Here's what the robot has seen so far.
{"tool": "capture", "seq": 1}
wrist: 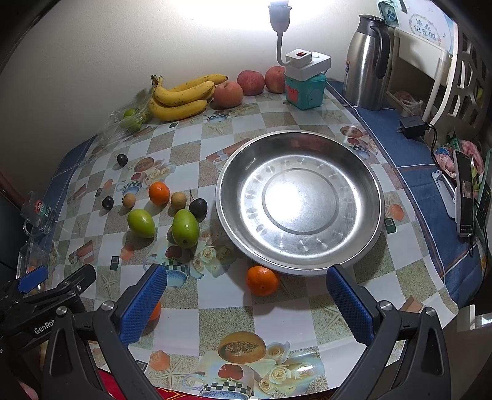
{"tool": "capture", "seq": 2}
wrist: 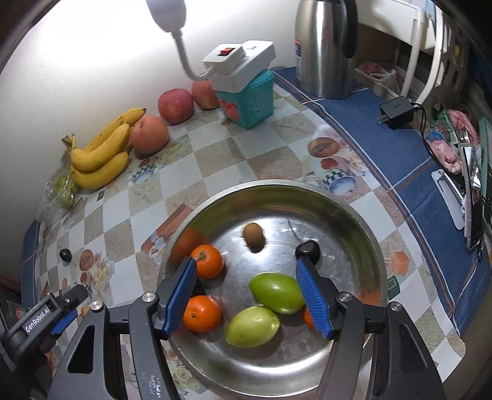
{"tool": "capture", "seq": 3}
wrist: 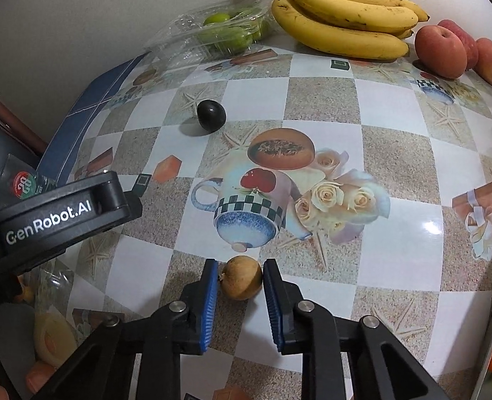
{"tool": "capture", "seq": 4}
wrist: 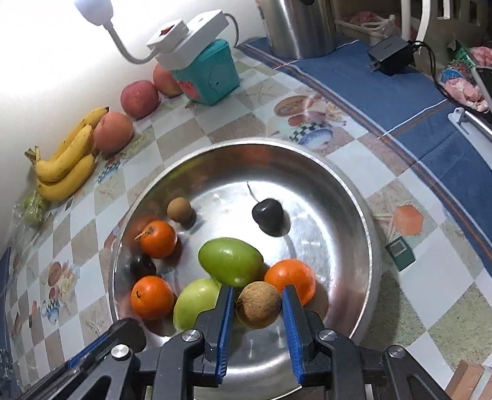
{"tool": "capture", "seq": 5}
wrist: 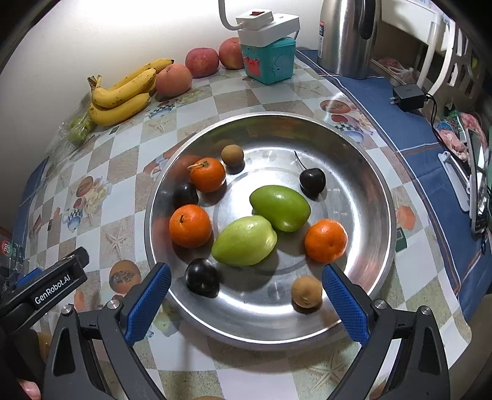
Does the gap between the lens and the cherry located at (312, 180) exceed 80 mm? Yep.
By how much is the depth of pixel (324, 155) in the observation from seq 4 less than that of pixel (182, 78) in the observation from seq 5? 45 mm.
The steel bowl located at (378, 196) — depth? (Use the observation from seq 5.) 149 mm.
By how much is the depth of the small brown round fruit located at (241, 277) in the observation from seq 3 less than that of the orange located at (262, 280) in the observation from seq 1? 72 mm.
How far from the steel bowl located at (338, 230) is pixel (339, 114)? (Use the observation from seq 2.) 229 mm.
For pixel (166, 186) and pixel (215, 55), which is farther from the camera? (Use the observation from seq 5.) Pixel (215, 55).
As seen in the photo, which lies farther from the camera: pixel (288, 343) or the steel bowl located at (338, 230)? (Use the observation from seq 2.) The steel bowl located at (338, 230).
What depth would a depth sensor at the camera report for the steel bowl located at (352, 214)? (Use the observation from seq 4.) 159 mm.
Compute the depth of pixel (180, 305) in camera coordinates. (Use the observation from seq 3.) 76 mm.
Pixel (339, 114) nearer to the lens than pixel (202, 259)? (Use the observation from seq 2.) Nope.
